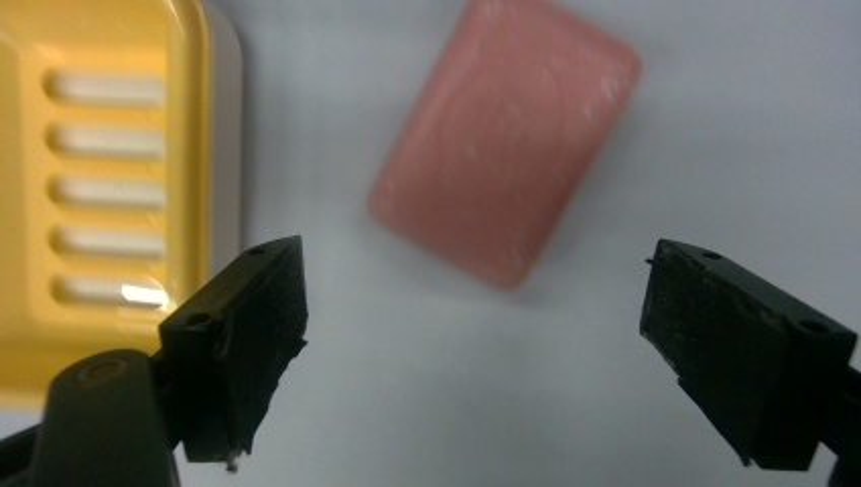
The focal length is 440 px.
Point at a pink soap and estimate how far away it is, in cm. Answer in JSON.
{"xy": [506, 136], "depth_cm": 12.0}
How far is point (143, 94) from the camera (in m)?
0.14
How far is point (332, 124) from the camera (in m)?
0.15
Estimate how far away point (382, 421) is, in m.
0.17
